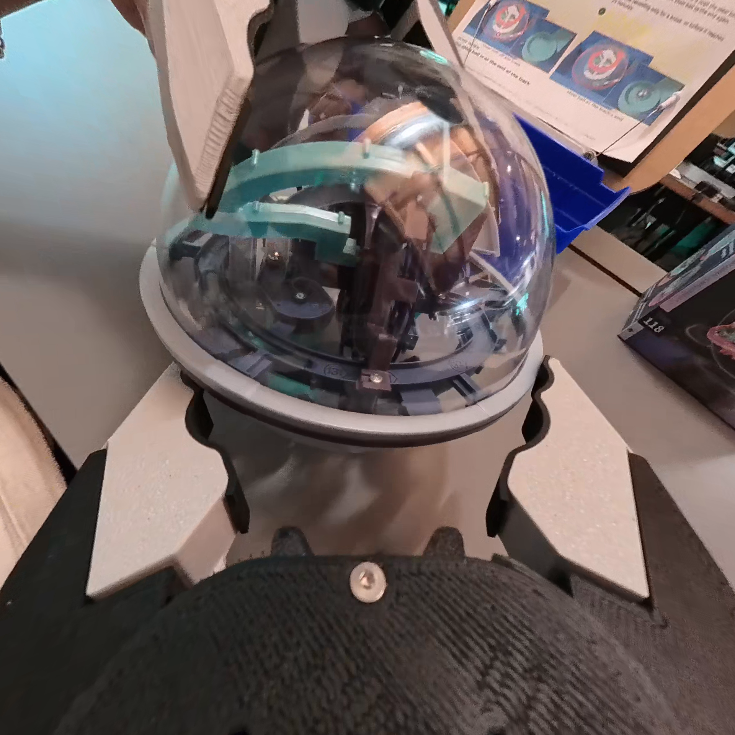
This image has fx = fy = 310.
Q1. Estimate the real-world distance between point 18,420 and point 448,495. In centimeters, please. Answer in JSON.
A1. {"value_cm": 24.8}

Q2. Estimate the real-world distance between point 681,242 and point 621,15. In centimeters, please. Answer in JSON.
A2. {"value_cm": 181.9}

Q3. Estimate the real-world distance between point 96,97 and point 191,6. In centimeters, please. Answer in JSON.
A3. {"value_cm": 38.1}

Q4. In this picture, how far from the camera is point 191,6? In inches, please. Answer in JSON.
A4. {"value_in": 2.4}

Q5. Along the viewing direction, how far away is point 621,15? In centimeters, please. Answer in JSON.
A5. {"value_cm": 33.6}

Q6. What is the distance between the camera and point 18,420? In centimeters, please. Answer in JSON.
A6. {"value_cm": 17.2}

